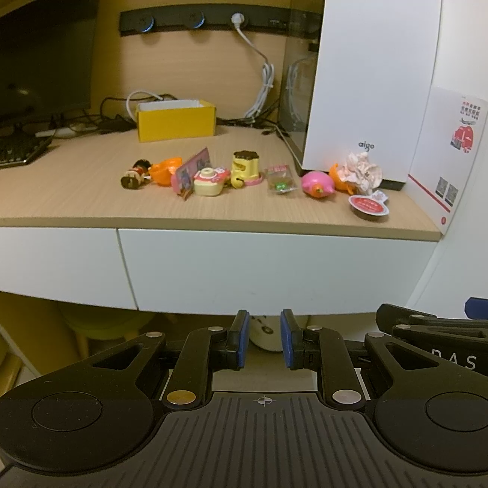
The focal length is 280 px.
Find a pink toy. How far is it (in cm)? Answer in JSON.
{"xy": [318, 183], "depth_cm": 40.3}
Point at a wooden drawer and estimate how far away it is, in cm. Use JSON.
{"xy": [65, 265], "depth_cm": 36.7}
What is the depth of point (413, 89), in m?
0.386
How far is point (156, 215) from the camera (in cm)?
34.7
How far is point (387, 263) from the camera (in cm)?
41.3
